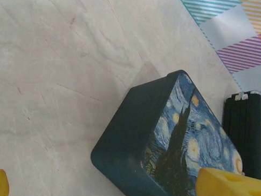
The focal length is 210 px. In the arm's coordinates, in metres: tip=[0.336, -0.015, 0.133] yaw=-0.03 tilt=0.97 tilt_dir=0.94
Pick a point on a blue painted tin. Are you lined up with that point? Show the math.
Blue painted tin: pixel (168, 149)
Going straight down, the gripper lands at: (14, 173)
Error right in the image ≈ 0.106 m
Error up in the image ≈ 0.020 m
Image right, in the arm's axes = (cos(yaw), sin(yaw)) = (cos(-0.03), sin(-0.03)) = (1.000, -0.030)
Image up, in the arm's axes = (-sin(yaw), cos(yaw)) = (0.030, 1.000)
Move = error right × image right + error up × image up = 0.106 × (1.000, -0.030) + 0.020 × (0.030, 1.000) = (0.107, 0.017) m
New position = tip + move = (0.336, -0.015) + (0.107, 0.017) = (0.443, 0.002) m
Length of the move = √(0.107² + 0.017²) = 0.108 m
Lined up (within 0.02 m)? 0.108 ≥ 0.02, so no
